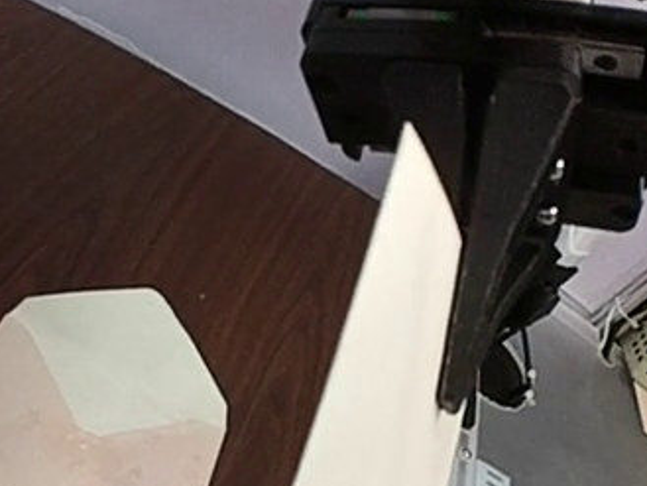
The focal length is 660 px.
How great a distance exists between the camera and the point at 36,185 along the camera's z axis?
0.472 m

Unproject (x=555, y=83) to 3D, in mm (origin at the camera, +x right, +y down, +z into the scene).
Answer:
(54, -38, 146)

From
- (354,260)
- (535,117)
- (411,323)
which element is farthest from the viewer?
(354,260)

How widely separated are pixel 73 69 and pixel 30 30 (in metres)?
0.076

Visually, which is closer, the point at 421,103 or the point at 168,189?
the point at 421,103

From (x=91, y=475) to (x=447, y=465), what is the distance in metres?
0.253

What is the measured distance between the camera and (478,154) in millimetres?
152

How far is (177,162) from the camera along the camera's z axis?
1.906ft

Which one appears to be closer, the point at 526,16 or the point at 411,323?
the point at 411,323

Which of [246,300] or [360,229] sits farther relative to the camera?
[360,229]

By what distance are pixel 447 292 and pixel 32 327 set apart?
0.325 meters

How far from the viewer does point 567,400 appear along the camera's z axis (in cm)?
65.6

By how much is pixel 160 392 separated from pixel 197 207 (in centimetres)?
19.5

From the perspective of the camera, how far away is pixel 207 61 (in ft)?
2.367

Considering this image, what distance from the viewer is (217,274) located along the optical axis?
51.1 centimetres

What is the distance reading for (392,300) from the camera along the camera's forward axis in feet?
0.355

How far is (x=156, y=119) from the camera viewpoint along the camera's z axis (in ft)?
2.004

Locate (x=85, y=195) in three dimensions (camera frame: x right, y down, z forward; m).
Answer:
(-0.183, -0.039, 0.492)

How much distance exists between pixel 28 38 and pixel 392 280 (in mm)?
613

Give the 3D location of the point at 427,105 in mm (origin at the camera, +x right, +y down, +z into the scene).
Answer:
(25, -33, 155)

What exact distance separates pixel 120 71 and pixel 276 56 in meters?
0.168

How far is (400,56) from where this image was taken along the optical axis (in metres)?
0.160

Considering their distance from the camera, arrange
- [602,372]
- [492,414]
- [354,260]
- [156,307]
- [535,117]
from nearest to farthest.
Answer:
[535,117]
[156,307]
[492,414]
[354,260]
[602,372]
